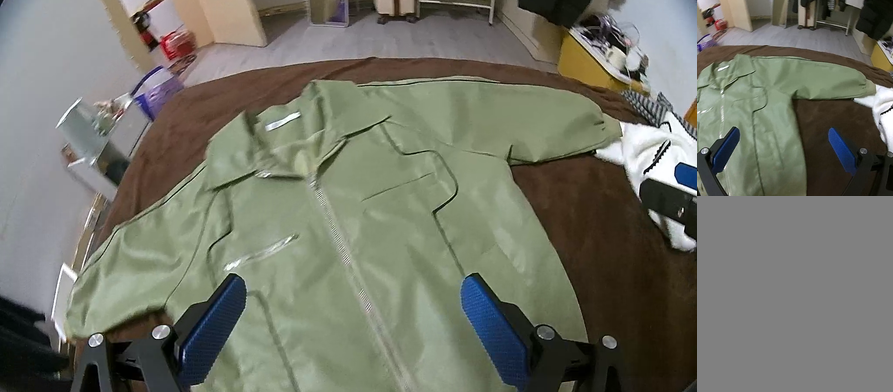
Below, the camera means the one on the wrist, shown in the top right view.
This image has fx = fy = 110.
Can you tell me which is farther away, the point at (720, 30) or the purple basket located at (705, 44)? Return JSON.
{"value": "point at (720, 30)"}
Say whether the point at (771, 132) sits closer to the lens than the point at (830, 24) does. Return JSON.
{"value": true}
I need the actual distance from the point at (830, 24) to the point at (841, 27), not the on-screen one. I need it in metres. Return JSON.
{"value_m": 0.35}
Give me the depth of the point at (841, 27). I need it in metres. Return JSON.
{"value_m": 1.68}
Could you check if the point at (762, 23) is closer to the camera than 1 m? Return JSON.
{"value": false}
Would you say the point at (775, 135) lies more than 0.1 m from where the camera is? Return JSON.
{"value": true}
